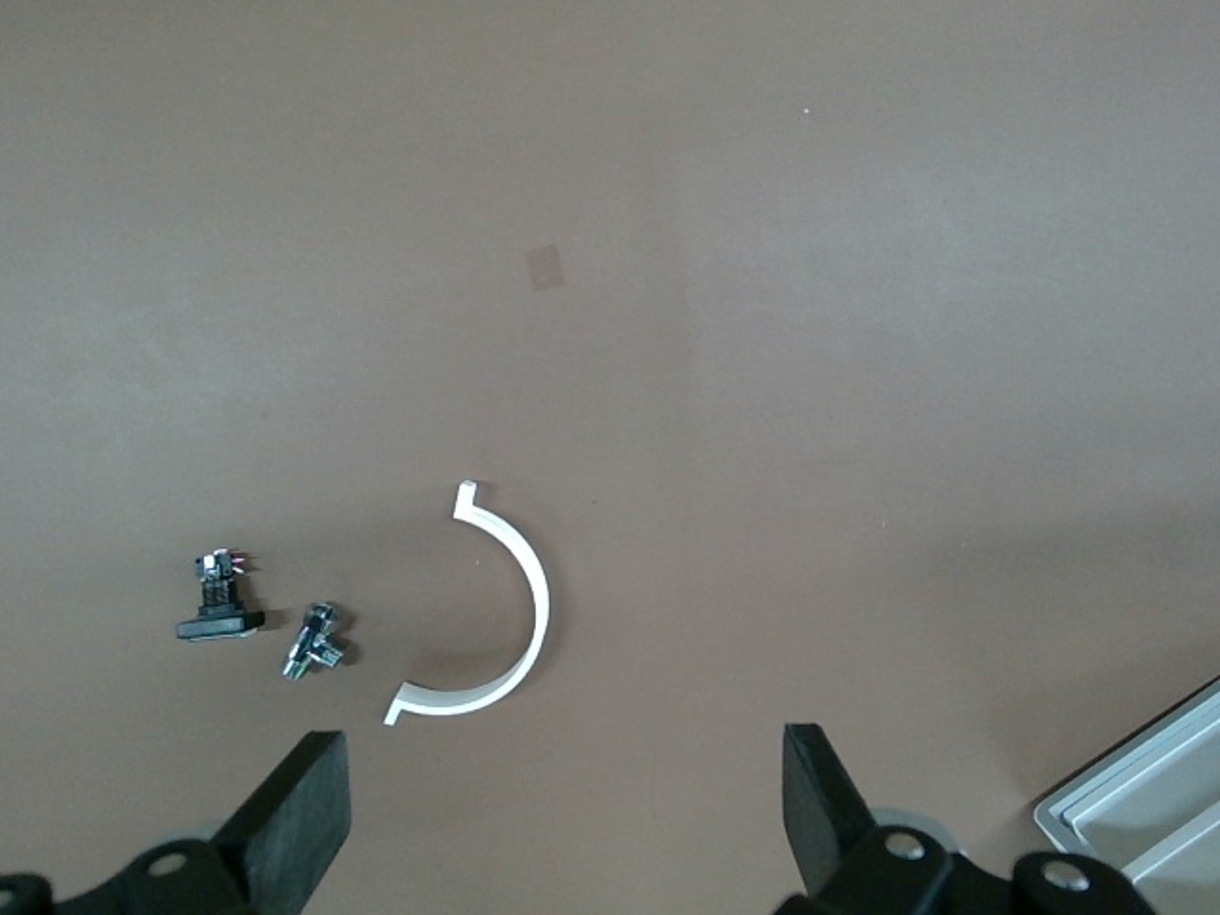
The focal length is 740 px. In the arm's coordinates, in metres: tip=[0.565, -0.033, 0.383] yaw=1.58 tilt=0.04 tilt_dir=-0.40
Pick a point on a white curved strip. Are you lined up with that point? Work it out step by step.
White curved strip: pixel (422, 700)
Where the gripper would land: (611, 483)
Error right in the image ≈ -0.145 m
Error up in the image ≈ -0.160 m
Image right, in the arm's axes = (cos(yaw), sin(yaw)) = (cos(1.58), sin(1.58)) = (-0.009, 1.000)
Image up, in the arm's axes = (-sin(yaw), cos(yaw)) = (-1.000, -0.009)
Move = error right × image right + error up × image up = -0.145 × (-0.009, 1.000) + (-0.160) × (-1.000, -0.009) = (0.161, -0.144) m
New position = tip + move = (0.565, -0.033) + (0.161, -0.144) = (0.726, -0.177) m
Distance to move = √(0.161² + (-0.144)²) = 0.216 m
Lined up (within 0.02 m)? 0.216 ≥ 0.02, so no
